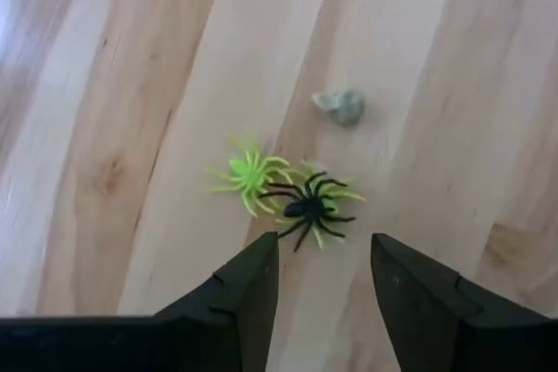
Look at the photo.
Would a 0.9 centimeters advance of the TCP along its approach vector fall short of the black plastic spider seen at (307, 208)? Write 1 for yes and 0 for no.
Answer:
1
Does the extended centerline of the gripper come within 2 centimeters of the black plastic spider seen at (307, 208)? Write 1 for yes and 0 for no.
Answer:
1
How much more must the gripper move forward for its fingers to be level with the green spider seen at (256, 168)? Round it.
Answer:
3 centimeters
